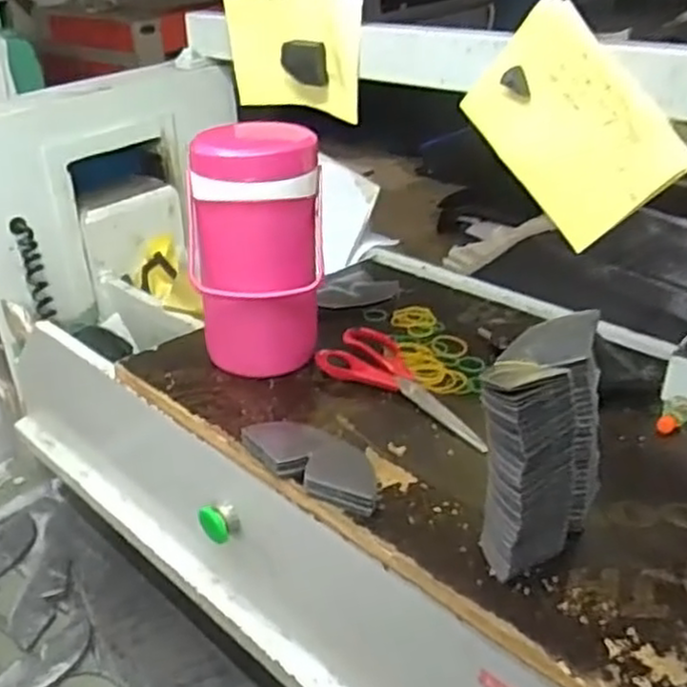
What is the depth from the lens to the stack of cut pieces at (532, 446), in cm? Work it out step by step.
Opposite edges: (540, 322), (538, 565)
Real size parallel to the image plane ≈ 16.7 cm
Apparent size = √((540 - 538)² + (565 - 322)²) = 243 px
Focal length ≈ 740 px
Distance = focal length · real size / apparent size = 740 · 16.7 / 243 = 50.9 cm
